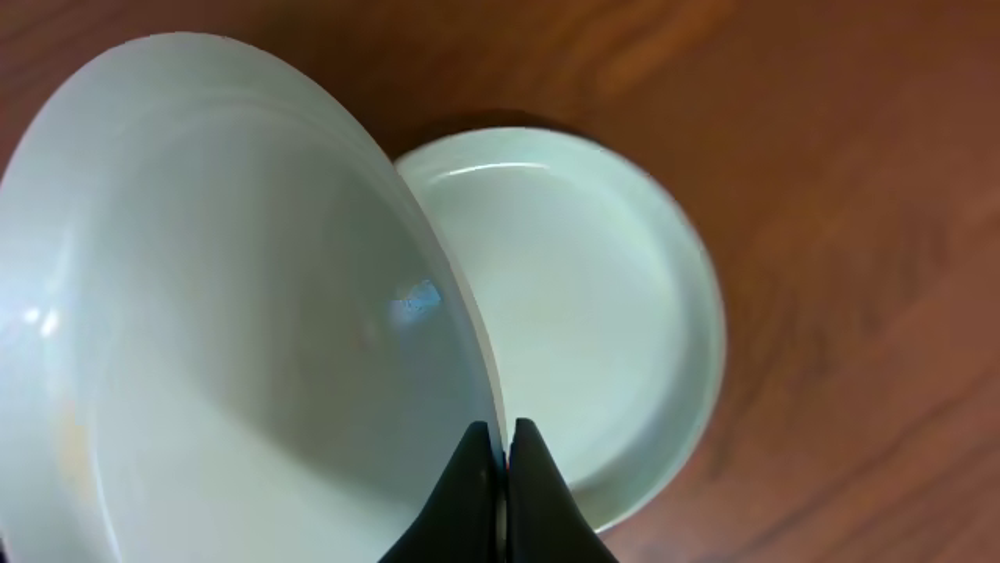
Let me know the length of the plate at column 567, row 235.
[A] 17 centimeters
[B] 10 centimeters
Answer: [A]
Set the gripper width for the plate at column 567, row 235: how wide is it?
[A] 6 centimeters
[B] 3 centimeters
[C] 2 centimeters
[D] 11 centimeters
Answer: [D]
